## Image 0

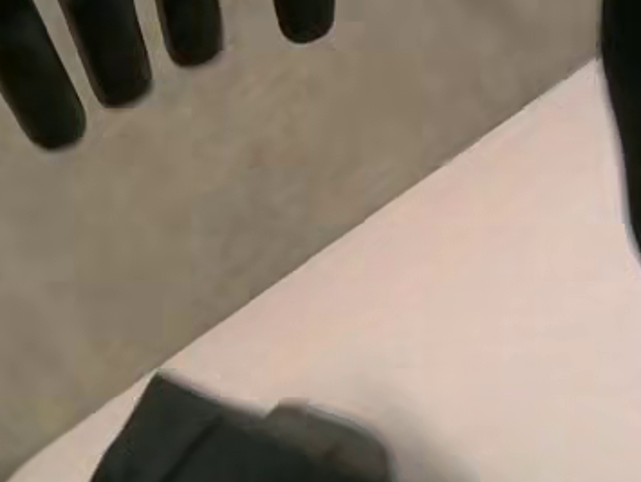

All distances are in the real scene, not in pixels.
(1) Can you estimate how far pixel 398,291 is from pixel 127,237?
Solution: I'd say 0.243 m.
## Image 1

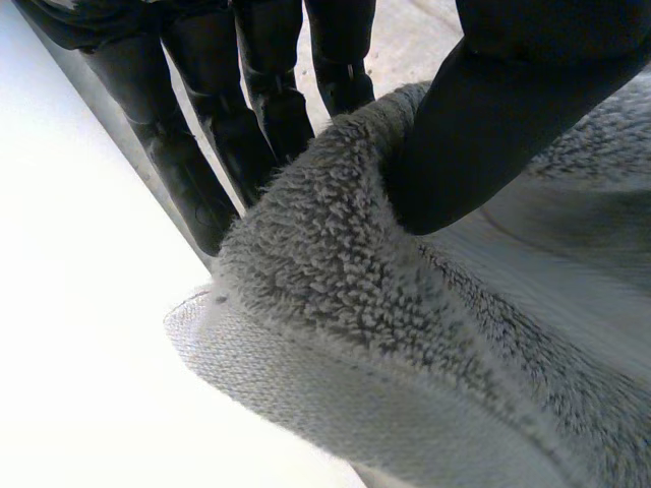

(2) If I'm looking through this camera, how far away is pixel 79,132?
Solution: It's roughly 0.736 m from the lens.
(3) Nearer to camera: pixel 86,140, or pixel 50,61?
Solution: Pixel 86,140 is closer to the camera.
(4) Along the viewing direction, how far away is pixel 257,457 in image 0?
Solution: 0.290 m.
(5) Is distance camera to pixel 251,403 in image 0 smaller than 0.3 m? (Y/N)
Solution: N
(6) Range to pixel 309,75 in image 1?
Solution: About 0.673 m from the camera.
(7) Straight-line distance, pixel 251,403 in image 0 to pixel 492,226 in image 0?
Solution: My estimate is 0.198 m.
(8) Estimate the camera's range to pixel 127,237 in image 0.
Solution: Depth: 0.588 m.
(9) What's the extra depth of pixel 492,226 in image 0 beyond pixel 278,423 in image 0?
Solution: 0.160 m.
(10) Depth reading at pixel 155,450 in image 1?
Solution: Around 0.475 m.
